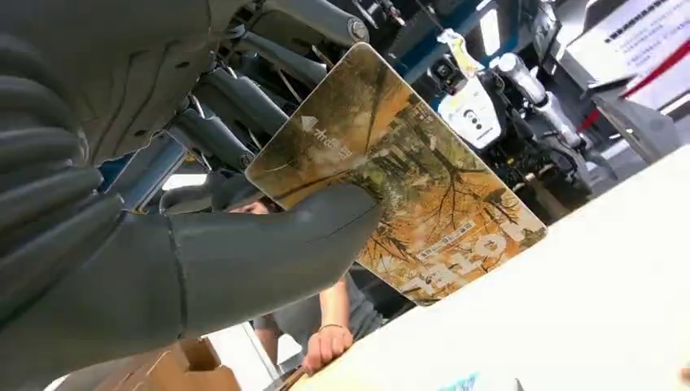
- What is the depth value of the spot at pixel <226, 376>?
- It's 25.3 centimetres away.
